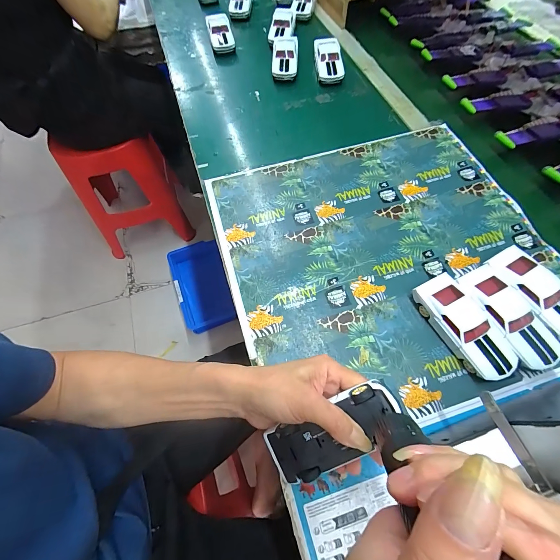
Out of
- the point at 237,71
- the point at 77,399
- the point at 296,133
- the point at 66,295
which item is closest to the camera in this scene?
the point at 77,399

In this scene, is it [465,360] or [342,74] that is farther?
[342,74]

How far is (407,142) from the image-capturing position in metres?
0.509

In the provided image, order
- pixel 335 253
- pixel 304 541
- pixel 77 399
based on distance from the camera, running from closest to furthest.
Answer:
pixel 304 541 < pixel 77 399 < pixel 335 253

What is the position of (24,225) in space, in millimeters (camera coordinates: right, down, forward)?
(-1317, -280, 1465)

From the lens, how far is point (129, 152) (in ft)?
3.032

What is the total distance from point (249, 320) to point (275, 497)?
1.986 ft

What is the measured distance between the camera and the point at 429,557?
0.289ft

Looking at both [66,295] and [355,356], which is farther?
[66,295]

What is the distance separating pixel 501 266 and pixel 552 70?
519 millimetres

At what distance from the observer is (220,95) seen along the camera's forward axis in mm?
619

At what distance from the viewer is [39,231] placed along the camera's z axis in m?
1.451

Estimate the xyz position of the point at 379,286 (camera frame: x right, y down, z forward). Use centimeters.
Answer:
(13.6, 0.9, 38.7)

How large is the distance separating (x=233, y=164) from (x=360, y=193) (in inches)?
8.76

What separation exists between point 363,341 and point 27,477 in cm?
36.5

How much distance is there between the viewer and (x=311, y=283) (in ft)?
1.285

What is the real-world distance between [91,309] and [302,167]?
1.156m

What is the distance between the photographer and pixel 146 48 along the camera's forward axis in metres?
1.079

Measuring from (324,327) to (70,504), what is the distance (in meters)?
0.328

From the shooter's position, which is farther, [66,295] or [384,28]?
[66,295]

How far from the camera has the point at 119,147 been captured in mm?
893

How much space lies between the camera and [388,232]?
16.77 inches

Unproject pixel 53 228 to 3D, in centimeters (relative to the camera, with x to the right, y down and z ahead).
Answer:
(-117.2, -26.8, 147.0)
